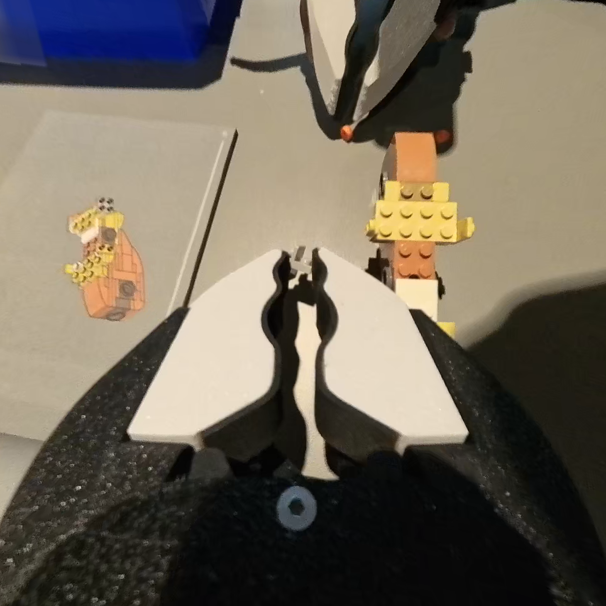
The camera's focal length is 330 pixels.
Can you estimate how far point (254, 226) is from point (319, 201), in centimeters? approx. 3.9 cm
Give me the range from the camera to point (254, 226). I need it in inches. approx. 7.1 in
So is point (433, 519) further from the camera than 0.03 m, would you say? yes
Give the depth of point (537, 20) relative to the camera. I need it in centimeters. approx. 22.2 cm
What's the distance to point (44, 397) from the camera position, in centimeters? approx. 15.1 cm
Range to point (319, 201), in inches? approx. 7.2 in
